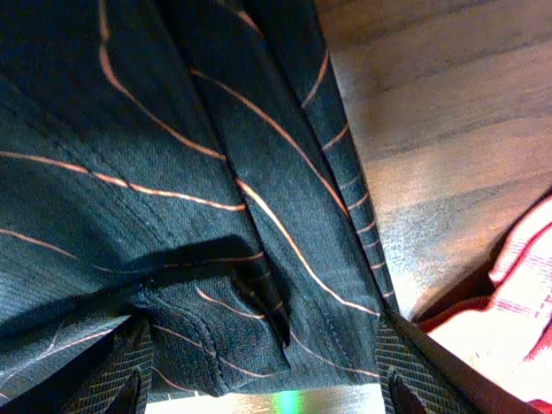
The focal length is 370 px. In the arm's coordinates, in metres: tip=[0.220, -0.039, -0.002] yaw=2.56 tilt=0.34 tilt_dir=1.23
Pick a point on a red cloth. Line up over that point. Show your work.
Red cloth: pixel (542, 335)
Going straight down, the gripper lands at: (259, 336)
Gap right in the image ≈ 0.075 m
Gap up in the image ≈ -0.002 m
Image right, in the arm's axes = (cos(yaw), sin(yaw)) = (cos(2.56), sin(2.56)) = (-0.836, 0.549)
Image up, in the arm's axes = (-sin(yaw), cos(yaw)) = (-0.549, -0.836)
Move = gap right × image right + gap up × image up = 0.075 × (-0.836, 0.549) + (-0.002) × (-0.549, -0.836) = (-0.062, 0.043) m
New position = tip + move = (0.220, -0.039) + (-0.062, 0.043) = (0.158, 0.004) m
Length of the move = √((-0.062)² + 0.043²) = 0.075 m
Lined up before the move (within 0.02 m)? 0.075 ≥ 0.02, so no
